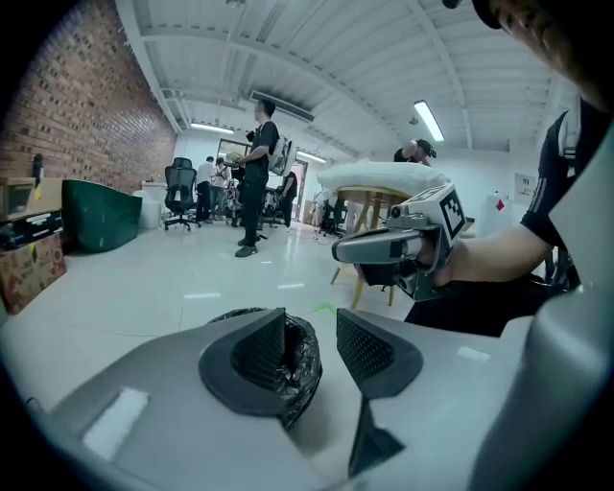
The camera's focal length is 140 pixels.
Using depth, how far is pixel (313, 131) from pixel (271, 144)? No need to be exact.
11 feet
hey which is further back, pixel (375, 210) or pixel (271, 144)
pixel (271, 144)
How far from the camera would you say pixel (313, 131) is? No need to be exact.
12 feet
